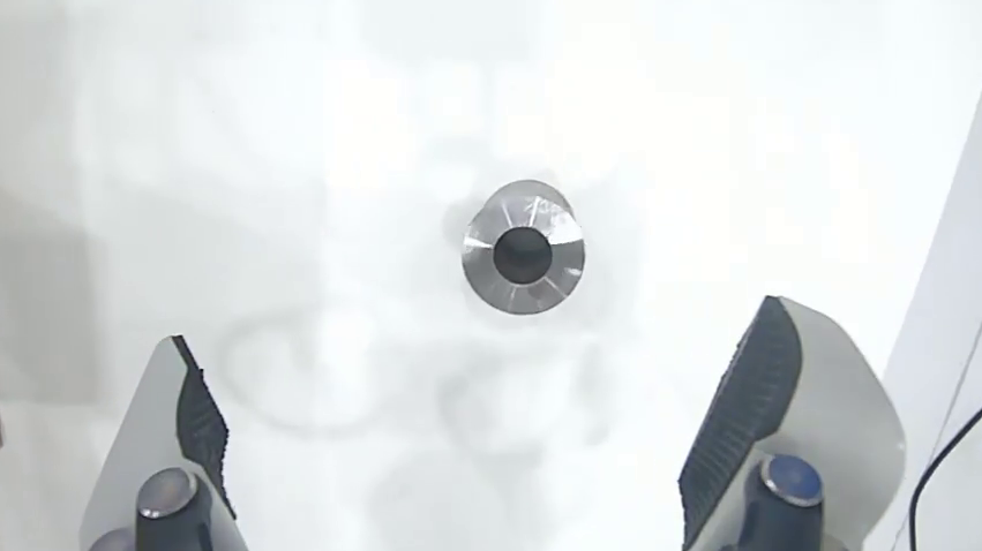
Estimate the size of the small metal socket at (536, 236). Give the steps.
Real size ≈ 4.1 cm
Edges: (484, 300), (567, 200)
Apparent size = √((567 - 484)² + (300 - 200)²) = 130 px
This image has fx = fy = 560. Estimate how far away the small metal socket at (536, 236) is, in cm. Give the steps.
Depth = focal length × real size / apparent size = 560 × 4.1 / 130 = 17.7 cm
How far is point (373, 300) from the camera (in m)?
0.237
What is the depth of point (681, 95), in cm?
19.9
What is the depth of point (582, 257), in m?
0.170
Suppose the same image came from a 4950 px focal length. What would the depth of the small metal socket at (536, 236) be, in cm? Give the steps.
Depth = focal length × real size / apparent size = 4950 × 4.1 / 130 = 156.1 cm
